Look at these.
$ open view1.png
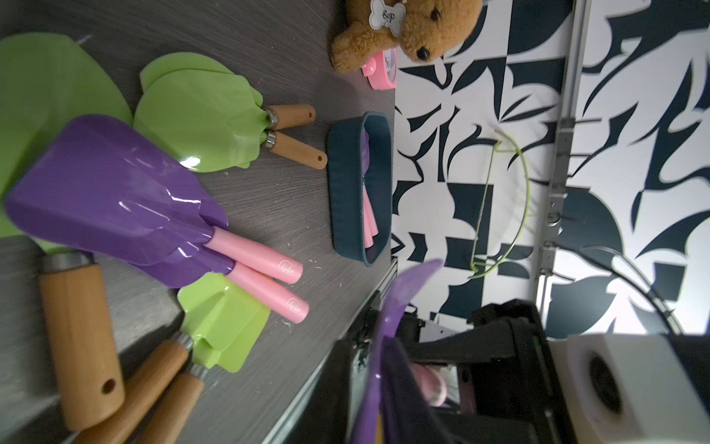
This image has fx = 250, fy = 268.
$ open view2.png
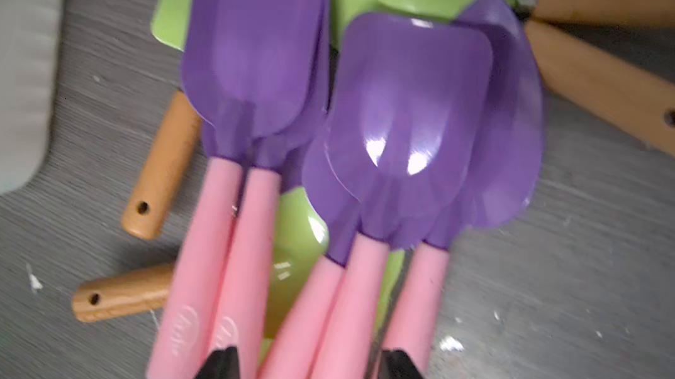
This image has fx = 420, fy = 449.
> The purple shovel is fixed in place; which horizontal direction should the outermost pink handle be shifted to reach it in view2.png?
right
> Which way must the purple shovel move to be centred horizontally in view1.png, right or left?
right
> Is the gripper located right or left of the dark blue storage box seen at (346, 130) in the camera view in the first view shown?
right
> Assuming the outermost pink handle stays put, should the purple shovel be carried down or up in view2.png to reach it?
down
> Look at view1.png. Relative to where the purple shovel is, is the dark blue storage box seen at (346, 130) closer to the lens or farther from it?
farther
